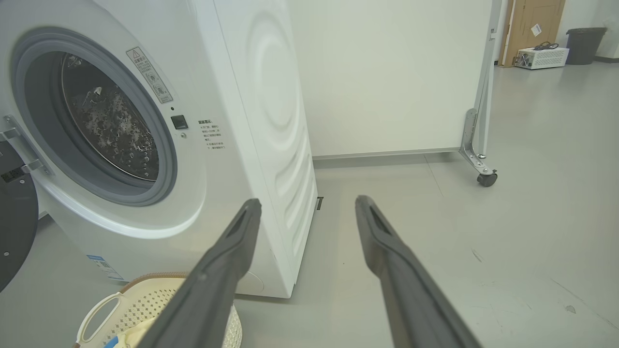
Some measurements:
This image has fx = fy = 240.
Of the spot at (245, 144) and the spot at (521, 282), the one sitting further away is the spot at (521, 282).
In terms of distance to the camera, between the spot at (269, 242) and the spot at (522, 236) the larger belongs to the spot at (522, 236).
Of the pair the spot at (234, 146) and the spot at (514, 49), the one farther out is the spot at (514, 49).
From the look of it, the spot at (330, 321) is 0.543 m from the camera.
